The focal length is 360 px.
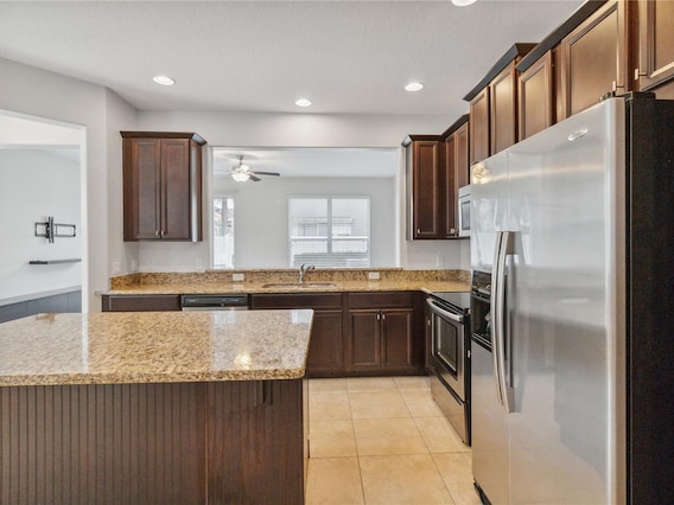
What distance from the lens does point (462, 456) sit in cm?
227

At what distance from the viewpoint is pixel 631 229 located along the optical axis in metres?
1.02

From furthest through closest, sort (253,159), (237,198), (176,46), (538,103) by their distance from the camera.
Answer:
(237,198)
(253,159)
(176,46)
(538,103)

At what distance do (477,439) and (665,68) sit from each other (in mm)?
1794

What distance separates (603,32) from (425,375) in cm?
305

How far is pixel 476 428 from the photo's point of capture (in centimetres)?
190

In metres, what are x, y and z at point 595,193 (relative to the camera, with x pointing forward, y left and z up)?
(1.06, -0.77, 0.18)

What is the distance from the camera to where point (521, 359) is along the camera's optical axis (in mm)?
1399

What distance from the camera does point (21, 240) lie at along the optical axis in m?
5.25

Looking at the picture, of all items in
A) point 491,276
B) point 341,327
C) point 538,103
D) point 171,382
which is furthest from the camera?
point 341,327

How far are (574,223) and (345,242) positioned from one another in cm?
630

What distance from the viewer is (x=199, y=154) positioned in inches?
153

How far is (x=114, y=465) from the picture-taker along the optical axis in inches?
53.4

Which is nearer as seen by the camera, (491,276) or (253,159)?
(491,276)

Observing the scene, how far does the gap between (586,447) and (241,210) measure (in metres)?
6.80

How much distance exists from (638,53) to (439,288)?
2.37 m

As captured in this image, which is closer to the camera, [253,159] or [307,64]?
[307,64]

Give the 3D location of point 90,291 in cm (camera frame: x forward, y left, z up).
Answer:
(328, 224, -35)

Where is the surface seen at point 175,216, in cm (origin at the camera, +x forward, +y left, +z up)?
(364, 164, 37)

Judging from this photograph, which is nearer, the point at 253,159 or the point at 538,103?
the point at 538,103

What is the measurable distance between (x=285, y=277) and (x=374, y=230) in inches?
146

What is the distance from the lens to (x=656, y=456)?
1.04 m

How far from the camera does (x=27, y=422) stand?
1356 millimetres
